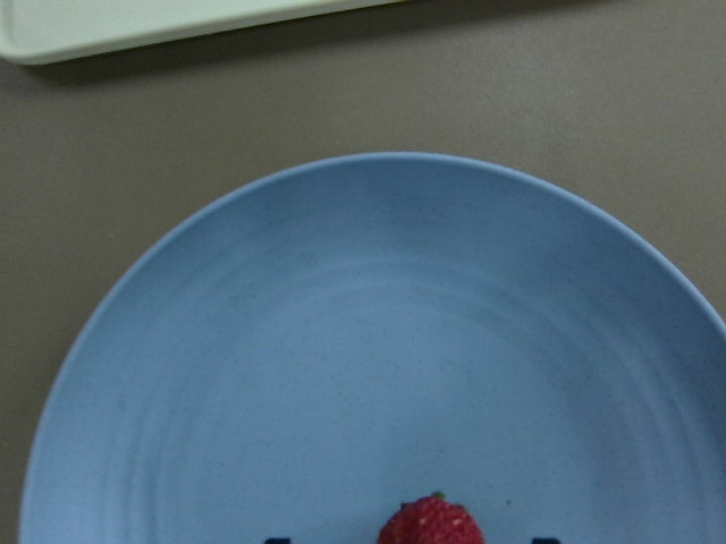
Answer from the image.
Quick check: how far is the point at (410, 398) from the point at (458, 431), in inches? roughly 0.8in
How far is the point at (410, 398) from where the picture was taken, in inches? roughly 7.0in
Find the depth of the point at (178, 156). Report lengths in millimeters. roughly 207mm
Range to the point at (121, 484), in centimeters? roughly 16.7cm
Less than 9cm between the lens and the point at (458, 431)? no
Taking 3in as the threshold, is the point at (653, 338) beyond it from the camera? yes
